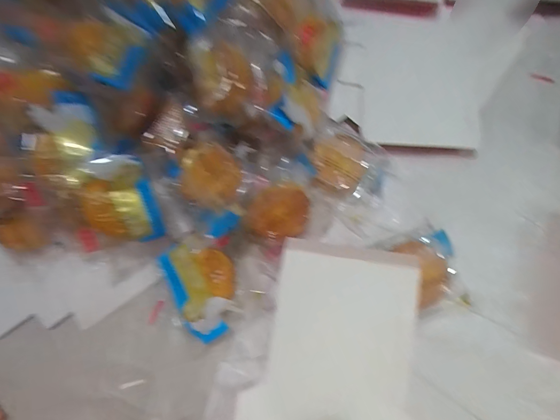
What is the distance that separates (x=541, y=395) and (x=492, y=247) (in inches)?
5.16

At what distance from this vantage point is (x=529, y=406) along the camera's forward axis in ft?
0.855

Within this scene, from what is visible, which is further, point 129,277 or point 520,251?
point 129,277

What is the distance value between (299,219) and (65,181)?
23.1 cm

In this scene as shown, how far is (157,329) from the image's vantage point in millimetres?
331

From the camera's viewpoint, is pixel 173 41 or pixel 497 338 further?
pixel 173 41

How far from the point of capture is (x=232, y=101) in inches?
11.40

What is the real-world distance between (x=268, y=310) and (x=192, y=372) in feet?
0.323

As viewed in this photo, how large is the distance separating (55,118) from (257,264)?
0.246 metres

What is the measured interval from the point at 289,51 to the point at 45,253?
0.359m

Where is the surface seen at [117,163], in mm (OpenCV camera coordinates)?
(-151, -44, 283)

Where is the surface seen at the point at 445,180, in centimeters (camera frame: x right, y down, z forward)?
(18.0, -3.2, 33.1)

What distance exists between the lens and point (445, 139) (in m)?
0.337

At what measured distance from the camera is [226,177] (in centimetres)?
28.5

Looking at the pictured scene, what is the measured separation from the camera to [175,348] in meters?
0.320

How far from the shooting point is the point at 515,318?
28.4 cm

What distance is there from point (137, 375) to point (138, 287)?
0.089 m

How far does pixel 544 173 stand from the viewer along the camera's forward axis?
321mm

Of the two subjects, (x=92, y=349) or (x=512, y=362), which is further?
(x=92, y=349)

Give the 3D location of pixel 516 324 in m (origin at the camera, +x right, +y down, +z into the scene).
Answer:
(0.220, 0.106, 0.283)

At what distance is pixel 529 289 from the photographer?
289 mm
